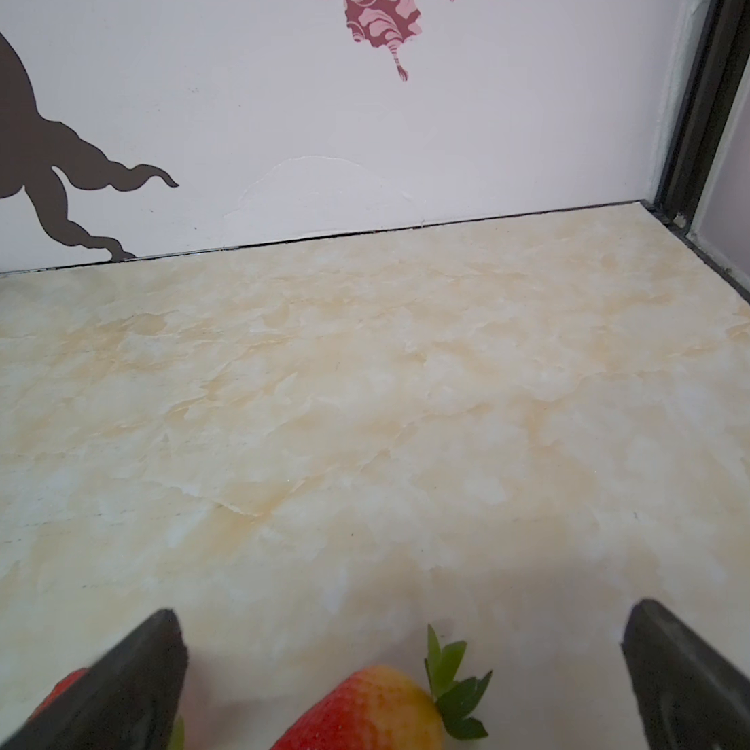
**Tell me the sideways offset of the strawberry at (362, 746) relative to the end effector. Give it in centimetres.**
left by 1.1

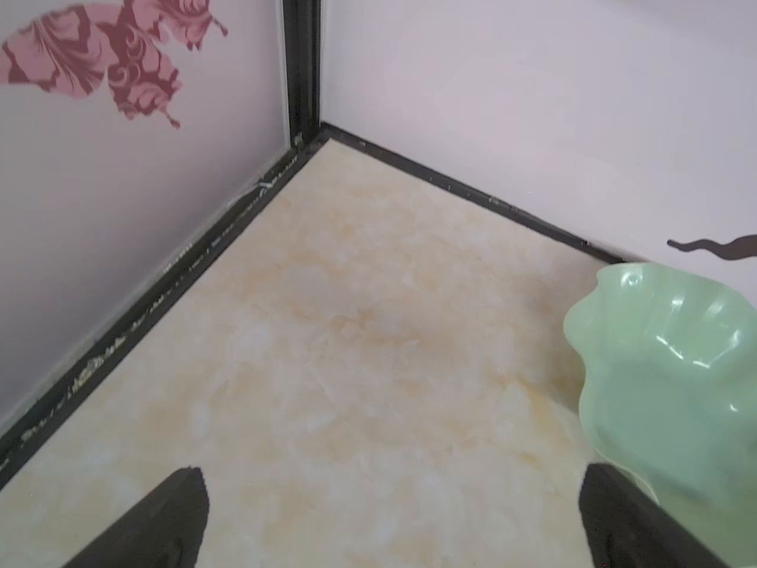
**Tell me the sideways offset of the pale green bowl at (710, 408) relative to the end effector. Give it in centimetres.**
right by 29.5

